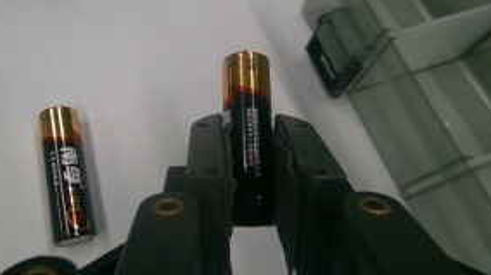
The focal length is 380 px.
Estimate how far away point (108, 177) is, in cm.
14.4
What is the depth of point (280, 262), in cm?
13.6
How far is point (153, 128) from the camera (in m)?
0.153
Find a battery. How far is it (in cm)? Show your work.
Location: (68, 194)
Opposite edges: (55, 108), (75, 242)
Size in pixels = √((75 − 55)² + (242 − 108)²) = 135 px
True size ≈ 4.9 cm
Depth = focal length × true size / size in pixels = 380 × 4.9 / 135 = 13.8 cm
